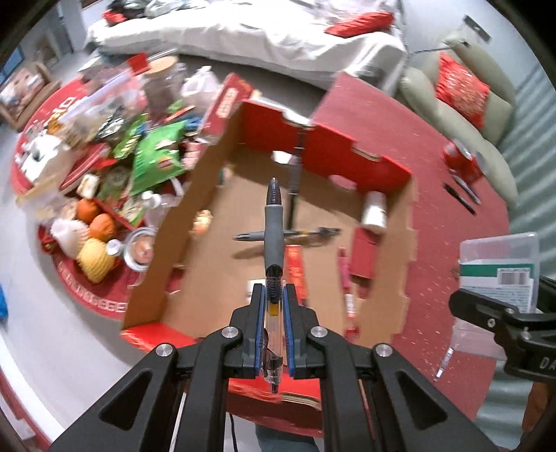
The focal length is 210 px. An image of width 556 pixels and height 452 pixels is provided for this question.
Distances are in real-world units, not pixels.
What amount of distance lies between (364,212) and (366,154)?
84 mm

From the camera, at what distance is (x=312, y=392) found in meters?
0.179

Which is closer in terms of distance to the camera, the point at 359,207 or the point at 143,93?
the point at 359,207

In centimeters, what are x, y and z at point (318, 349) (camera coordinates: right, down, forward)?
(1.7, 4.3, 7.2)

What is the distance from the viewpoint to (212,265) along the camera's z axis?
0.259m

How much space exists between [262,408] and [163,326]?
0.168m

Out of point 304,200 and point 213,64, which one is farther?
point 213,64

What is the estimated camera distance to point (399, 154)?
14.37 inches

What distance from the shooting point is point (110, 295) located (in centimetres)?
39.3

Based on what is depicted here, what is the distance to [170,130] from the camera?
40.9 cm

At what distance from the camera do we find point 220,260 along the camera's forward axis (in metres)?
0.262

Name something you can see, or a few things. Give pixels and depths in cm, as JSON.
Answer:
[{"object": "small red carton", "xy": [363, 256], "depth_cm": 27.5}, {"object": "open cardboard box", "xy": [393, 243], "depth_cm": 23.9}, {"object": "slim pink pen", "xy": [344, 275], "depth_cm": 26.7}, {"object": "flat red packet", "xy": [295, 268], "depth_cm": 25.9}, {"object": "grey-gripped pen", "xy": [273, 236], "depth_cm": 10.9}, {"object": "white bottle", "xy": [374, 210], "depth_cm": 27.5}]

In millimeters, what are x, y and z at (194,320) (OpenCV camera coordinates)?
(-97, 102, 237)

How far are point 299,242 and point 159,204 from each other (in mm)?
262

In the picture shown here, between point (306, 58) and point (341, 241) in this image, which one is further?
point (306, 58)

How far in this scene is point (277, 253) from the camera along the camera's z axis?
109 mm

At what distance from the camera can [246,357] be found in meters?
0.069

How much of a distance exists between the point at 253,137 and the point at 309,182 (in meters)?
0.105
